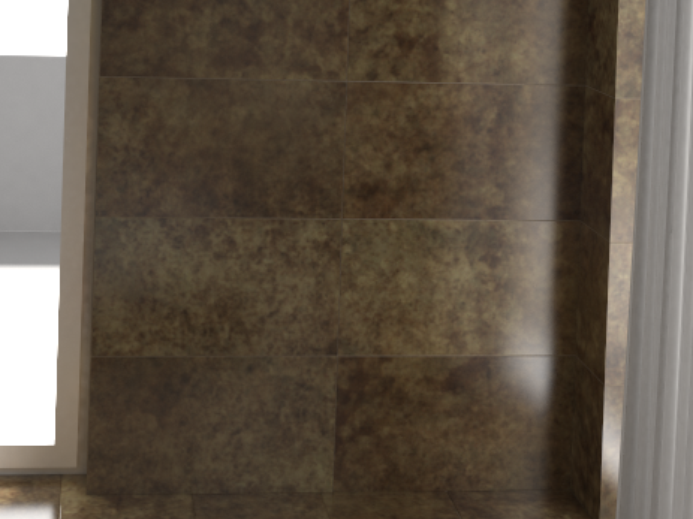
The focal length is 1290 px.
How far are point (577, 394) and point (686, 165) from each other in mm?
988

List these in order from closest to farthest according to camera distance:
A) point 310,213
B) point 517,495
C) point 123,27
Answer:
point 123,27
point 310,213
point 517,495

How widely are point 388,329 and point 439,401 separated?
0.77 feet

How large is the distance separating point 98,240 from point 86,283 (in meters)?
0.20

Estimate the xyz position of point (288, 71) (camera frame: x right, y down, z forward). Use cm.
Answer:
(-14, -47, 332)

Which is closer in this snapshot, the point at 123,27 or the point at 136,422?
the point at 123,27

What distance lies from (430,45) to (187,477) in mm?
1272

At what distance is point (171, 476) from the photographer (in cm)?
356

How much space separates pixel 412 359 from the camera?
3.59 metres

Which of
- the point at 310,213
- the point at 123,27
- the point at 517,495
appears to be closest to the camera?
the point at 123,27

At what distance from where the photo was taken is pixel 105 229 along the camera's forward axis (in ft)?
11.0

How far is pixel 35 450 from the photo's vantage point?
11.8 feet

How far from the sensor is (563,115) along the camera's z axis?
3481mm

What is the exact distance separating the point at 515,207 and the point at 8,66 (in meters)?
2.99

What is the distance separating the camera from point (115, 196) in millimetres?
3329

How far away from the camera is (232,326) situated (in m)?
3.48

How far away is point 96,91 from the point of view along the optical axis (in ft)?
11.0

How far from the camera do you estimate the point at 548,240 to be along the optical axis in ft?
11.7

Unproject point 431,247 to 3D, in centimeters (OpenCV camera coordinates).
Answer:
(22, -4, 351)

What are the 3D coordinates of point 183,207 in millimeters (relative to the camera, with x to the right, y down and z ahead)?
(-415, -128, 3367)

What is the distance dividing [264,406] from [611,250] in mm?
969

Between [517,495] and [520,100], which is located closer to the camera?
[520,100]
